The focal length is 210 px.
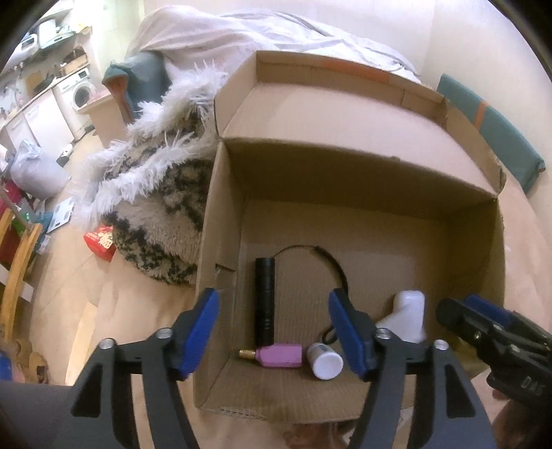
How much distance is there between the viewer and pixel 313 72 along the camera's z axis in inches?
8.53

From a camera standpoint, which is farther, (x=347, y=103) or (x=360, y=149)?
(x=347, y=103)

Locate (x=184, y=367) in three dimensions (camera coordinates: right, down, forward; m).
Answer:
(-0.033, 0.049, 0.063)

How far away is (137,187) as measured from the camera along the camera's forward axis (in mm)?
189

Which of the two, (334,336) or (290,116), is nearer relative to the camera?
(290,116)

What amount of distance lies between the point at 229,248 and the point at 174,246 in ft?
0.202

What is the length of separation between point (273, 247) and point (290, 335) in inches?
3.68

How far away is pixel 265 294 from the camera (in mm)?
195

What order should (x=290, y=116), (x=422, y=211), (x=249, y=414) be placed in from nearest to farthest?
(x=249, y=414)
(x=290, y=116)
(x=422, y=211)

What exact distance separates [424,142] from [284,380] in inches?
10.26

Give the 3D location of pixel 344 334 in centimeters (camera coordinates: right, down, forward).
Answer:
(3.2, 4.6, 8.7)

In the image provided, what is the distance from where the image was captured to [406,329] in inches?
7.11

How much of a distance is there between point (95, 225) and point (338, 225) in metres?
0.304

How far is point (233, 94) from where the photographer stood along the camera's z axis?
0.148 metres

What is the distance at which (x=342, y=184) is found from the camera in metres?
0.177

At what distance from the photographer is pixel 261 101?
177mm

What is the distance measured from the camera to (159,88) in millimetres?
334
